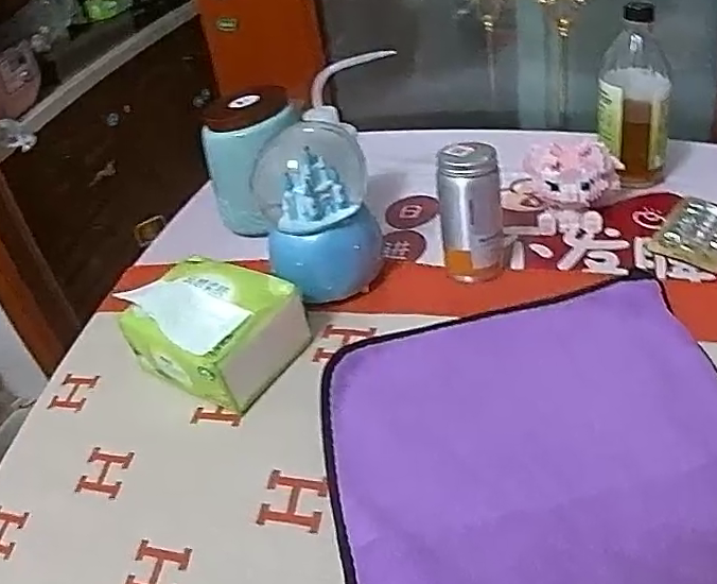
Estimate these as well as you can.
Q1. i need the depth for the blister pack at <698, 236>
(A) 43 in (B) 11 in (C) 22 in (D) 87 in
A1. C

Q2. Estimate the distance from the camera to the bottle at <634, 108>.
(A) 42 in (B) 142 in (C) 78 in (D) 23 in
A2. D

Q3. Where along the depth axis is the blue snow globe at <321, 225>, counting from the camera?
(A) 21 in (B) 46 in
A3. A

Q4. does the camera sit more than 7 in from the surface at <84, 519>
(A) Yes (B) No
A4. A

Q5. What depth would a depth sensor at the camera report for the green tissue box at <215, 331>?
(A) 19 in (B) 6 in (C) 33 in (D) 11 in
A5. A

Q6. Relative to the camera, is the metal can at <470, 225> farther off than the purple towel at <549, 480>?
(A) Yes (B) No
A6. A

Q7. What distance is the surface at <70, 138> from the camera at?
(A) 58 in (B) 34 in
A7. A

